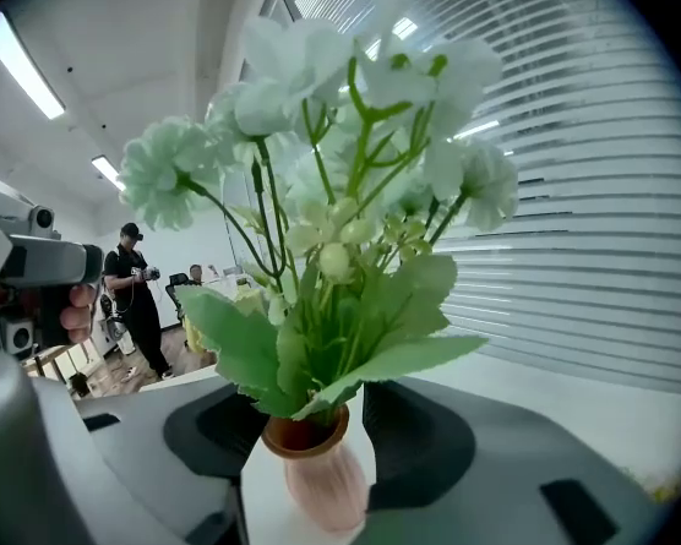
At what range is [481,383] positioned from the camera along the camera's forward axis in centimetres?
22.3

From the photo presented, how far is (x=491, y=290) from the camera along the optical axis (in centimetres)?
25.9

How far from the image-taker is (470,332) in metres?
0.297

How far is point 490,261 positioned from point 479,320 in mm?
104

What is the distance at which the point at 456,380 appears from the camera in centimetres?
25.0

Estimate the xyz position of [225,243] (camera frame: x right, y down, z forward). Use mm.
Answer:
(-2272, -615, 3267)

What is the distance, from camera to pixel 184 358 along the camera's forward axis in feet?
5.991

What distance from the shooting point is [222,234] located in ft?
10.672

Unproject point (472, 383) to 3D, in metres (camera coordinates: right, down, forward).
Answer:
(0.210, 0.169, 0.231)

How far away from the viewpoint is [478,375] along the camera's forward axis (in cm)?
24.0

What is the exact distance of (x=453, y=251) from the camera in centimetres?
30.0

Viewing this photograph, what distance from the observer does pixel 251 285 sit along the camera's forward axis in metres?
1.888

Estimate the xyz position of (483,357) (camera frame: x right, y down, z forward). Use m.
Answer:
(0.259, 0.146, 0.272)
